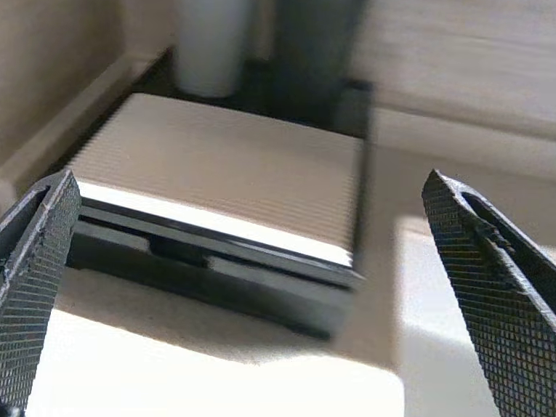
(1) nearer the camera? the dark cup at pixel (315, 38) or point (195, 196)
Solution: Point (195, 196).
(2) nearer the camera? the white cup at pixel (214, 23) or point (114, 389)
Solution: Point (114, 389).
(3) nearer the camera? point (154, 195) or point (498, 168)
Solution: Point (154, 195).
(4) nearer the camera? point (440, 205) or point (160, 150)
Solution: Point (440, 205).
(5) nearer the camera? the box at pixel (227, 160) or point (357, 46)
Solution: The box at pixel (227, 160).
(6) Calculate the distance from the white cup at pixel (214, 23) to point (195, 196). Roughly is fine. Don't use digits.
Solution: One hundred forty-nine millimetres.
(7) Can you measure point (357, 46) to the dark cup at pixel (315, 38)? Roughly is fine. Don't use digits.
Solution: One hundred twenty millimetres.
